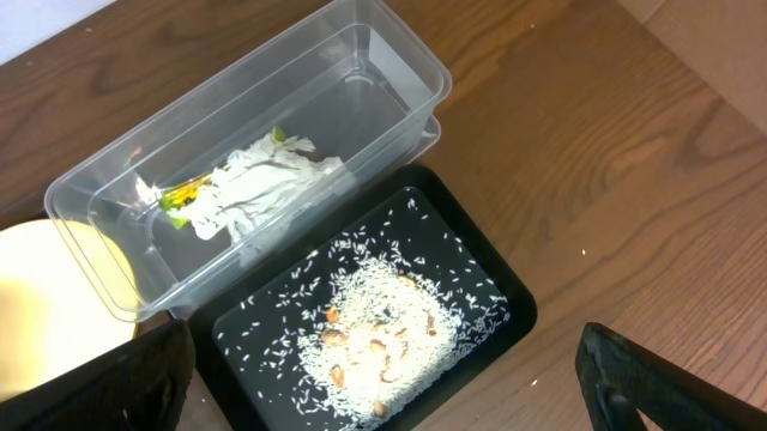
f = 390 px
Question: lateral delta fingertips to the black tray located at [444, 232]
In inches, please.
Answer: 2.5 in to the right

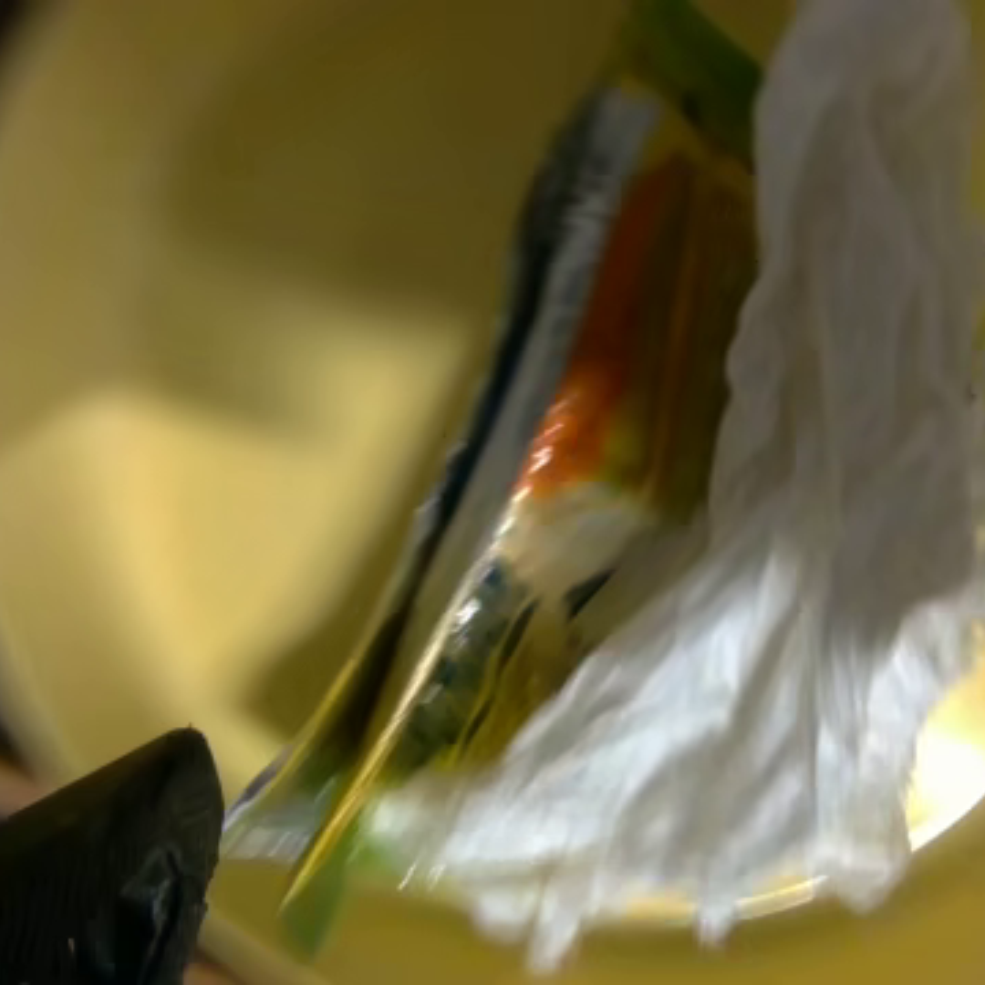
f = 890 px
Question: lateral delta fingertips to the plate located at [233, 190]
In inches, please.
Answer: 2.1 in to the left

